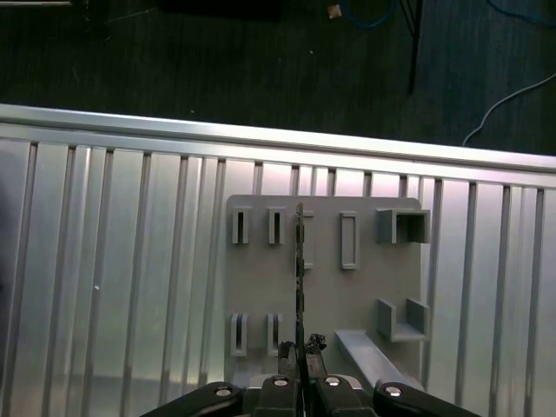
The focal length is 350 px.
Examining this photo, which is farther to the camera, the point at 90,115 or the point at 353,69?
the point at 353,69

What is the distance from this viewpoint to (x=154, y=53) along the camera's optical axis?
1179 millimetres

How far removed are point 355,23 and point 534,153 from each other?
806 mm

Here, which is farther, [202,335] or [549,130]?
[549,130]

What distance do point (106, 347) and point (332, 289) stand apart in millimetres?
243

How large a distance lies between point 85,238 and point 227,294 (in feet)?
0.52

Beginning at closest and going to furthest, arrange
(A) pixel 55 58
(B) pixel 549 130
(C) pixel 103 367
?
(C) pixel 103 367
(A) pixel 55 58
(B) pixel 549 130

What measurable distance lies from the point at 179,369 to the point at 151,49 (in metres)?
1.15

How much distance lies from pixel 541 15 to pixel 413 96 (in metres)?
0.60

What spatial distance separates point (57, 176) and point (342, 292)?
0.32 meters

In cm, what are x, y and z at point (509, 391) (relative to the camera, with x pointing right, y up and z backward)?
(25.5, -19.5, -37.3)

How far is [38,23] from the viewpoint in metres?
1.17

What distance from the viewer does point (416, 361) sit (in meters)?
0.36

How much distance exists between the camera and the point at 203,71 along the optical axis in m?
1.18

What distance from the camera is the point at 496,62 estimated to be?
1254 mm

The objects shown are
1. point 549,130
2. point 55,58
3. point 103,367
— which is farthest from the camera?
point 549,130

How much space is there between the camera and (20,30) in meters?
1.17

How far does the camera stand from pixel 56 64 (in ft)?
3.84

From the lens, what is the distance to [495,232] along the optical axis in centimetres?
38.0

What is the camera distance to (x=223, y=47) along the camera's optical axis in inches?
46.75

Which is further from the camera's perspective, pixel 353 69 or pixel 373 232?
pixel 353 69

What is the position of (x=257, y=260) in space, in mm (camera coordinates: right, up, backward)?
(-20, -49, -359)

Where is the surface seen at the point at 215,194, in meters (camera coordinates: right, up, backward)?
(-0.065, 0.020, -0.365)
